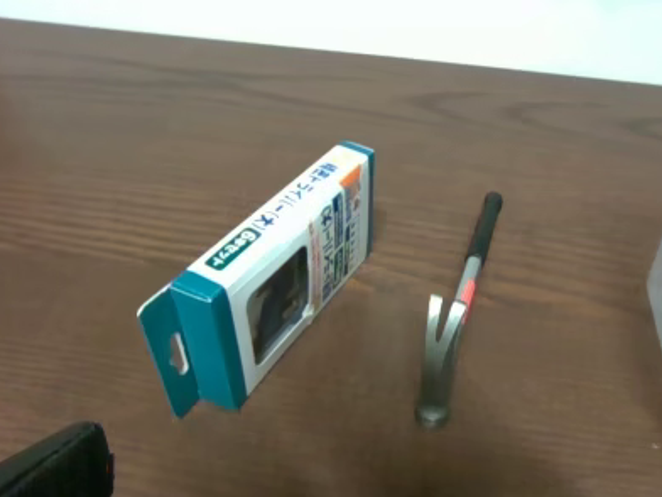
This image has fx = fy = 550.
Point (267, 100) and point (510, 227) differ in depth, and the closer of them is point (510, 227).
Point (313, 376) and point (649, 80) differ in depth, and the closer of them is point (313, 376).
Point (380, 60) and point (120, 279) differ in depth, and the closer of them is point (120, 279).
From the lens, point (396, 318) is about 0.312 m away.
